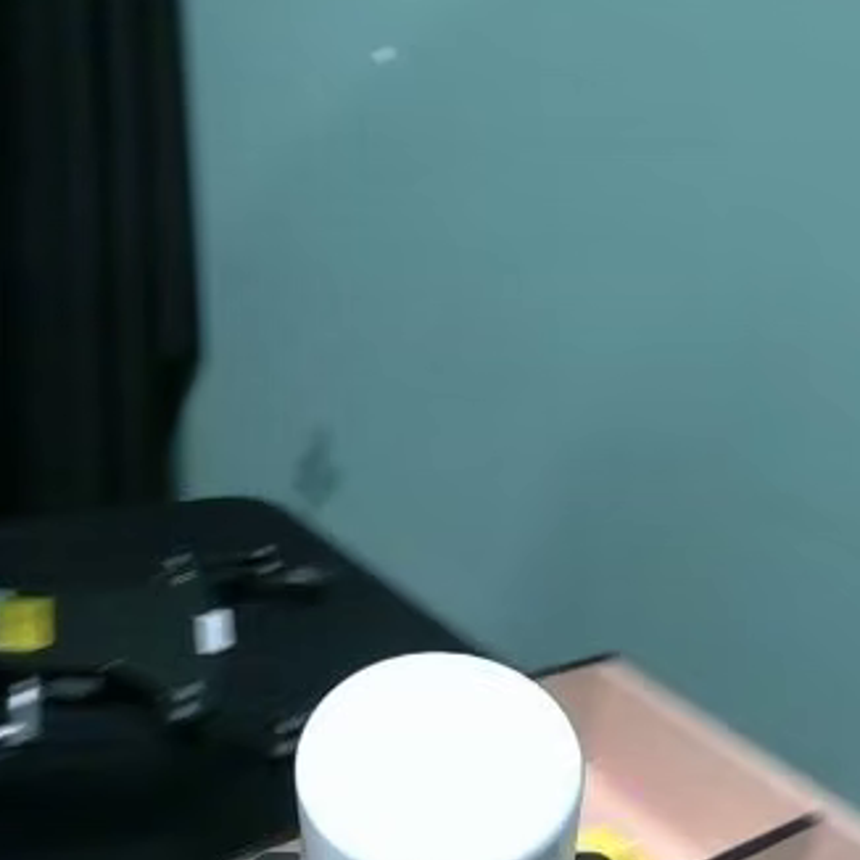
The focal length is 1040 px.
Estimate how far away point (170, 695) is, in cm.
39.9
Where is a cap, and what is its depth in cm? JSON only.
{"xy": [439, 763], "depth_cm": 12.1}
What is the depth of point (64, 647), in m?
0.402
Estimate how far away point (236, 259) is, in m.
0.946
